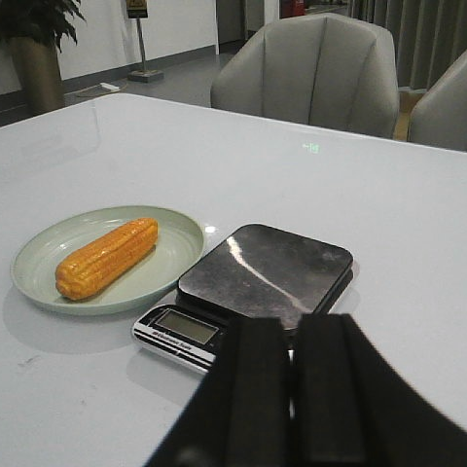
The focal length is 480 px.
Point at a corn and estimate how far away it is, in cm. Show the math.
Location: (90, 268)
Edges: (58, 290), (157, 224)
Span in the image = √((157 - 58)² + (290 - 224)²) = 119 px
Real span ≈ 12.7 cm
Distance = focal length · real span / span in the image = 480 · 12.7 / 119 = 51.2 cm
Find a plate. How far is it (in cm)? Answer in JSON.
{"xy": [179, 247], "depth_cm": 55.5}
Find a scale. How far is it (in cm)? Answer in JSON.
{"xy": [268, 271], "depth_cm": 46.5}
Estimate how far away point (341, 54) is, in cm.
118.3
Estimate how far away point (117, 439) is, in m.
0.35
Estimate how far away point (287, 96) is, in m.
1.26
